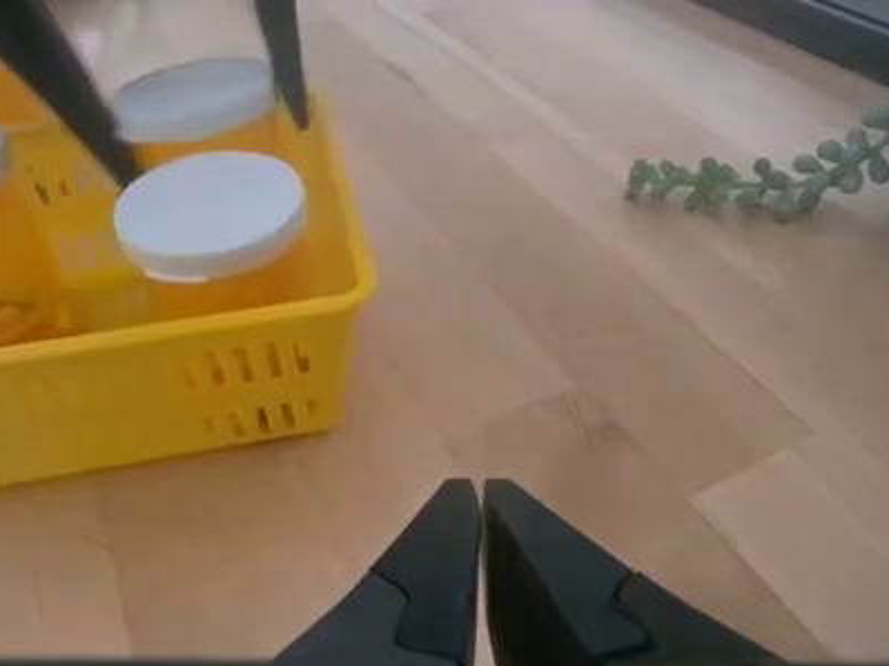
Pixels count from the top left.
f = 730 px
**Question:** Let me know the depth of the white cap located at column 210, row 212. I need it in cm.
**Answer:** 17.5 cm

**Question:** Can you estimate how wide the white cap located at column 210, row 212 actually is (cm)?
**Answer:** 4.5 cm

